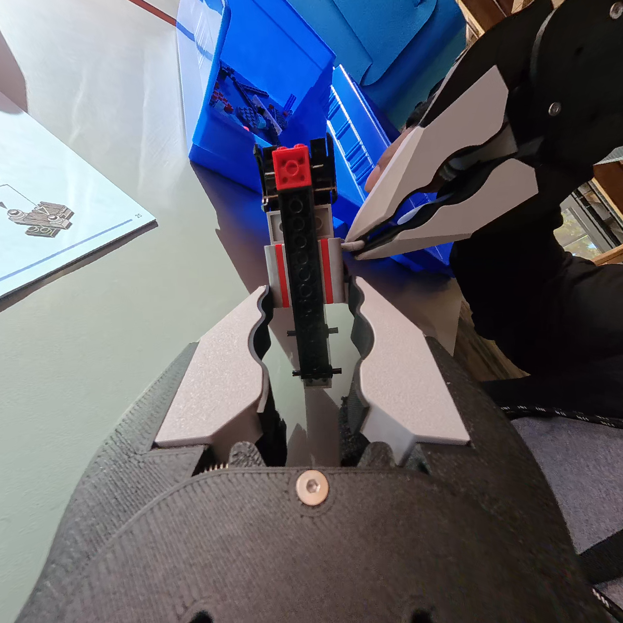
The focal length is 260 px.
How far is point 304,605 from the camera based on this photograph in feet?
0.124

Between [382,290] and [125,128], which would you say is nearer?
[125,128]

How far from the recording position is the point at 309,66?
399 millimetres

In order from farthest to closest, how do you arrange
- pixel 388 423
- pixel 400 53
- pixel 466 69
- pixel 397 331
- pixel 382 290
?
pixel 400 53
pixel 382 290
pixel 466 69
pixel 397 331
pixel 388 423

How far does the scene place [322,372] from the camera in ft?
0.468

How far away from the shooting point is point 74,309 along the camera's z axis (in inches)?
4.72

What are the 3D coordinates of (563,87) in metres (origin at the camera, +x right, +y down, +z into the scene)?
(0.117, -0.104, 0.121)

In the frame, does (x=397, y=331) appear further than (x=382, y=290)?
No

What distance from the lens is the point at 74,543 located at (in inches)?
1.83

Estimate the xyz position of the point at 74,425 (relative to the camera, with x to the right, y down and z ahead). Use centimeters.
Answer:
(-9.3, 4.5, 10.2)

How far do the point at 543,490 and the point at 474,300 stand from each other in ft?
1.066

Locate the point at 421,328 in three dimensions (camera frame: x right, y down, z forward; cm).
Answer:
(16.0, 2.4, 38.1)

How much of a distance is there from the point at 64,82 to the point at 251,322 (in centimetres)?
22.7

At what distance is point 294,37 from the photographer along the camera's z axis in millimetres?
367

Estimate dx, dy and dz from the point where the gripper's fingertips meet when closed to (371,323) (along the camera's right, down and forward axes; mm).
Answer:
(23, 21, -52)

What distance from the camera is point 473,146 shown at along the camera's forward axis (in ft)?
0.419

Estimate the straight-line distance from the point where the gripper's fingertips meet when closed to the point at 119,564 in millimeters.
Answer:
128

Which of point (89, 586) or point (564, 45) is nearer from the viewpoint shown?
point (89, 586)

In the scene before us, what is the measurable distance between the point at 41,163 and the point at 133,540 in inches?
7.57

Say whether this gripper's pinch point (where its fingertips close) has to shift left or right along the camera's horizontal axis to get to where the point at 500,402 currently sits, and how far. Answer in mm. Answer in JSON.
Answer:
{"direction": "right", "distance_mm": 182}

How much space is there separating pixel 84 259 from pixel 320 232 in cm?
12.1

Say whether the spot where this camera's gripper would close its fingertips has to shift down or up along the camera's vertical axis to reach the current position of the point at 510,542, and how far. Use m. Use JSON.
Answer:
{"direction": "down", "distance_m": 0.055}

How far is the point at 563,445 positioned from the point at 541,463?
0.020m

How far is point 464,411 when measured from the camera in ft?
0.225

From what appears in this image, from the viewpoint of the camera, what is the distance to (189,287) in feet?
0.539

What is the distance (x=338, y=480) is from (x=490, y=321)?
0.353m

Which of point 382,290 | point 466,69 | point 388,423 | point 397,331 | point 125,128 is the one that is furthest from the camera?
point 382,290
